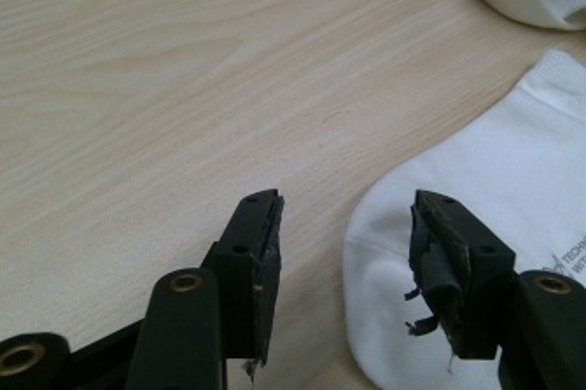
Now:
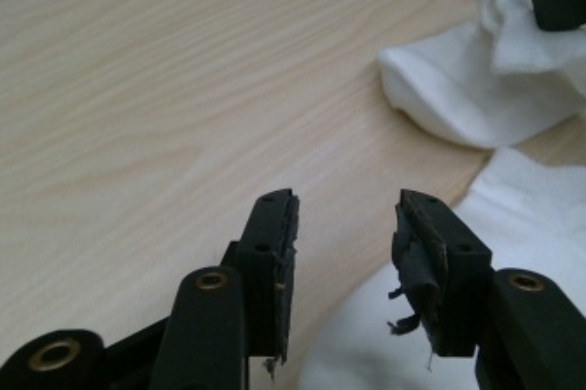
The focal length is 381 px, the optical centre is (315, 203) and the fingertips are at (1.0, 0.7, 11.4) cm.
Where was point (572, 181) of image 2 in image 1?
out of view
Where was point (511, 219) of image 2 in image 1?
[557, 116]
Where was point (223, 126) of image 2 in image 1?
[263, 21]
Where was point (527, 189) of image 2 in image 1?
[573, 92]
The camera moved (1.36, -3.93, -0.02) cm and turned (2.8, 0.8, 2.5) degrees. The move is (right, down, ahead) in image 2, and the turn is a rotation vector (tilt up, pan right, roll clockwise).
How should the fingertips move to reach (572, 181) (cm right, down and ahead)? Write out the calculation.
In image 1: out of view, so can't triangulate
Estimated depth ≈ 16.8 cm
Right of the camera ≈ 11.5 cm
Down from the camera ≈ -1.0 cm
From the fingertips = (right, down, depth) - fingertips = (11.5, -1.0, 16.8) - (1.0, 0.7, 11.4) = (10.5, -1.7, 5.4) cm
If I closed now, would that point be between the fingertips? no
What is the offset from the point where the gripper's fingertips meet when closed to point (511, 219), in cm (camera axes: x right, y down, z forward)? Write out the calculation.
In image 1: (557, 116)
Lens distortion: small
Corrected for the turn = (557, 116) rotated by (-2.8, -0.8, -2.5) degrees = (544, 126)
Disparity in y = 126 - 219 = -93 px
Pixels from centre = 126 - 203 = -77 px
Depth = (focal length * move down - pixels from centre * move ahead) / disparity = (381 * (-3.93) - (-77) * (-0.02)) / (-93) = (-1497.33 - 1.54) / (-93) = -1498.87 / (-93) = 16.1 cm
Right of the camera = (x - centre x) * depth / focal length = (511 - 315) * 16.1 / 381 = 8.3 cm
Down from the camera = (y - centre y) * depth / focal length = (219 - 203) * 16.1 / 381 = 0.7 cm
From the fingertips = (right, down, depth) - fingertips = (8.3, 0.7, 16.1) - (1.0, 0.7, 11.4) = (7.3, 0.0, 4.7) cm
If I closed now, would that point be between the fingertips? no
